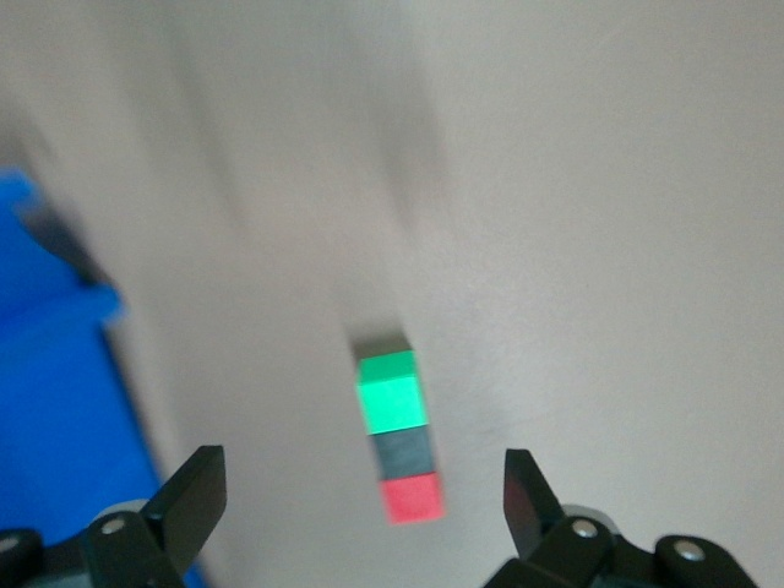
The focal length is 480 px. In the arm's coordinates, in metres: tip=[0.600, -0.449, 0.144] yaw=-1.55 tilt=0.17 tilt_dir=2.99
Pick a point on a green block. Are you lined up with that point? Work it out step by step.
Green block: pixel (387, 382)
Going straight down, the gripper lands at: (386, 337)
Gap right in the picture ≈ 0.003 m
Gap up in the picture ≈ -0.012 m
Picture right, in the arm's axes = (cos(yaw), sin(yaw)) = (cos(-1.55), sin(-1.55)) = (0.021, -1.000)
Picture up, in the arm's axes = (-sin(yaw), cos(yaw)) = (1.000, 0.021)
Move = gap right * picture right + gap up * picture up = 0.003 * (0.021, -1.000) + (-0.012) * (1.000, 0.021) = (-0.012, -0.003) m
New position = tip + move = (0.600, -0.449) + (-0.012, -0.003) = (0.588, -0.452) m
Length of the move = sqrt((-0.012)^2 + (-0.003)^2) = 0.012 m
Lined up (within 0.02 m)? 0.012 < 0.02, so yes
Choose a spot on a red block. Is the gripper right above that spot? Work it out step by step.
Red block: pixel (412, 499)
Going straight down, the gripper lands at: (386, 337)
Gap right in the picture ≈ 0.015 m
Gap up in the picture ≈ -0.095 m
Picture right, in the arm's axes = (cos(yaw), sin(yaw)) = (cos(-1.55), sin(-1.55)) = (0.021, -1.000)
Picture up, in the arm's axes = (-sin(yaw), cos(yaw)) = (1.000, 0.021)
Move = gap right * picture right + gap up * picture up = 0.015 * (0.021, -1.000) + (-0.095) * (1.000, 0.021) = (-0.095, -0.017) m
New position = tip + move = (0.600, -0.449) + (-0.095, -0.017) = (0.505, -0.466) m
Length of the move = sqrt((-0.095)^2 + (-0.017)^2) = 0.097 m
Lined up (within 0.02 m)? 0.097 >= 0.02, so no
